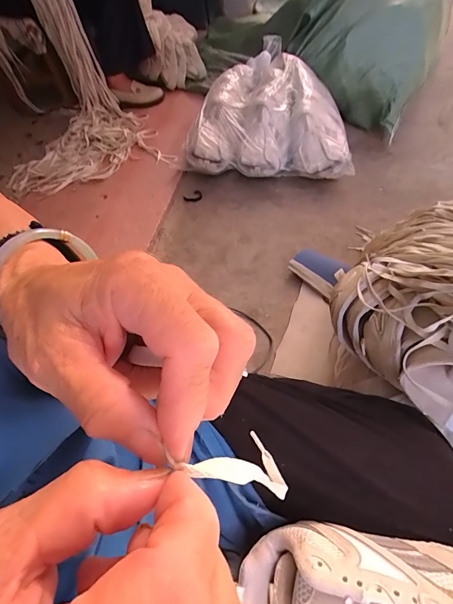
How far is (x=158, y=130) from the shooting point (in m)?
1.360

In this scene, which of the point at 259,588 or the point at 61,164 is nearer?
the point at 259,588

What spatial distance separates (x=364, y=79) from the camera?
105.2 centimetres

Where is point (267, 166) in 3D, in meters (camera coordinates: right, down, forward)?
(0.118, -0.391, 1.010)

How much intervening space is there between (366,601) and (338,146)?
102.4 cm

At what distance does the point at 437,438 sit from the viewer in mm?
333

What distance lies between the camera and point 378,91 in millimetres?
1051

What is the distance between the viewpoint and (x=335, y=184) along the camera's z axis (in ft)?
3.426

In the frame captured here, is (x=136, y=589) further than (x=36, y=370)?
No

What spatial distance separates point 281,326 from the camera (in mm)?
783

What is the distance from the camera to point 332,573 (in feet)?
0.778

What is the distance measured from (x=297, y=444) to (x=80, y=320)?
0.232 metres

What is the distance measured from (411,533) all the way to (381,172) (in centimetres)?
103.8

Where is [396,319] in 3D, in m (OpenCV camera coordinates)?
(0.206, 0.021, 0.423)

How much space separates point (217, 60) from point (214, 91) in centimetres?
59.8

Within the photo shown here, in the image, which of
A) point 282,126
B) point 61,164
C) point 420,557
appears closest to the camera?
point 420,557

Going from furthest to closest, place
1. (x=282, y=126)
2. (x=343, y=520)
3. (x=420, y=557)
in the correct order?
(x=282, y=126), (x=343, y=520), (x=420, y=557)

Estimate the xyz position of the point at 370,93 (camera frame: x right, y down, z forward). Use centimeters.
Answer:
(44.3, -64.1, 107.5)

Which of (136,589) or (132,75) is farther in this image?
(132,75)

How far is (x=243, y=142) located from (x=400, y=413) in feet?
2.910

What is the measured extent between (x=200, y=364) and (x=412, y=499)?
0.268 m

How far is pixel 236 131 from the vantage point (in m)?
1.022

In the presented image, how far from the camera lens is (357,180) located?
107.7 centimetres
